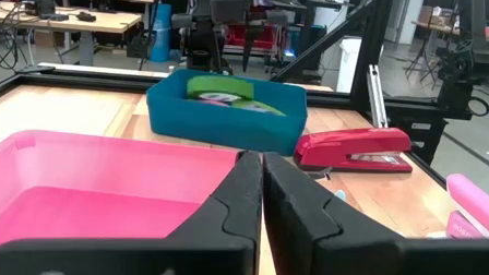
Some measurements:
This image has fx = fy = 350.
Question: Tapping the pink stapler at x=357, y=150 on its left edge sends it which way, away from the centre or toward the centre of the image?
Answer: Away from the centre

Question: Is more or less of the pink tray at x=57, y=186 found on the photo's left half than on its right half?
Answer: More

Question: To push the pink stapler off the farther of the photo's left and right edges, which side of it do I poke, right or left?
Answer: Right

